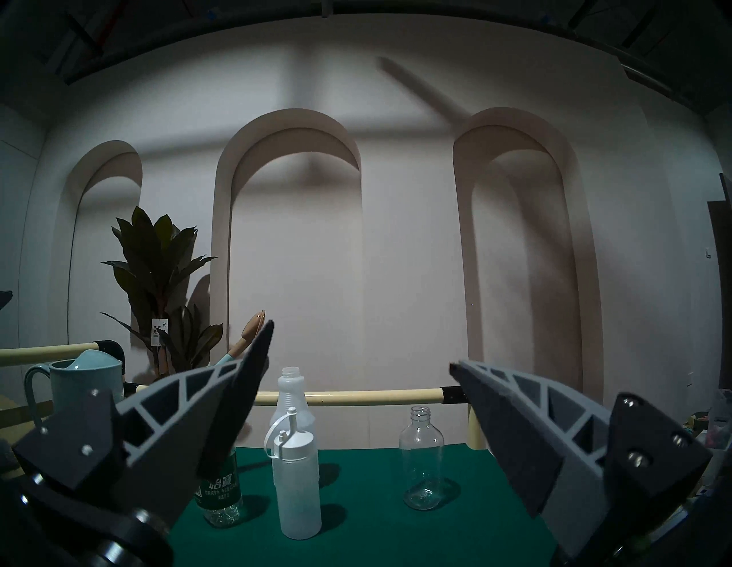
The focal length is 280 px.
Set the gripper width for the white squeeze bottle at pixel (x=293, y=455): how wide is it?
About 53mm
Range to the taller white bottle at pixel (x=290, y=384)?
About 412mm
